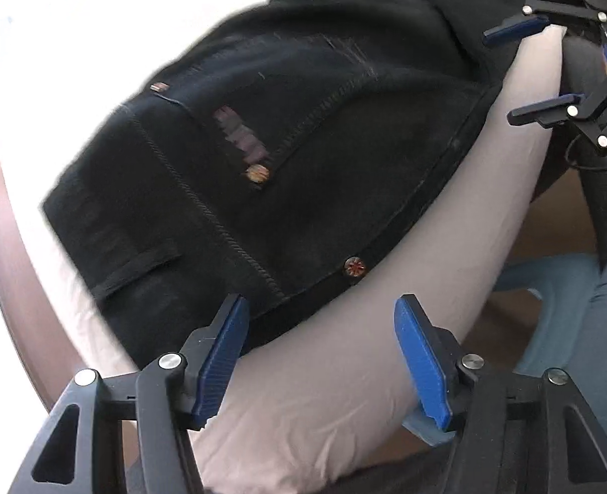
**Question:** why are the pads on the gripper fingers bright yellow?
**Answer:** they aren't yellow, the pads on the gripper fingers are blue.

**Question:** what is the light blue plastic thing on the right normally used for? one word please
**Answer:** sitting

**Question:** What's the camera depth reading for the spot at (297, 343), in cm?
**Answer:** 21.1

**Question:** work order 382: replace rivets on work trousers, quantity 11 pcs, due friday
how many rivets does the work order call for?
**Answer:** 11 pcs

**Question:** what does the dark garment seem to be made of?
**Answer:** it looks like it's made of denim.

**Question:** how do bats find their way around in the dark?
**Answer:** many bats make high-pitched calls and listen for the echoes.

